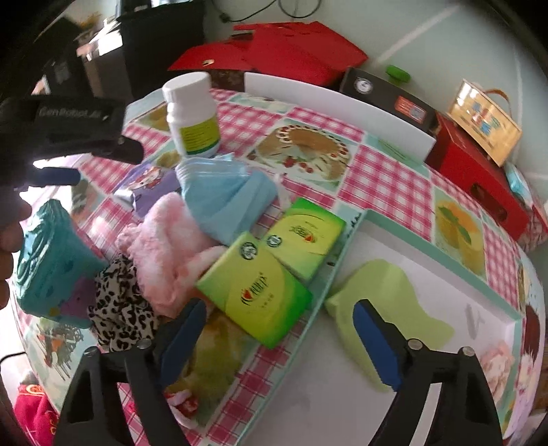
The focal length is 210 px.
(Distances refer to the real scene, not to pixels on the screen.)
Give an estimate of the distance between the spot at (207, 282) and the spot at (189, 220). 2.0 inches
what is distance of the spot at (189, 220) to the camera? 5.5 inches
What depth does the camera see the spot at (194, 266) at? 4.6 inches
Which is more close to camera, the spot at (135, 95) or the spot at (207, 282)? The spot at (207, 282)
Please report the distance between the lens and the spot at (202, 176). 5.4 inches
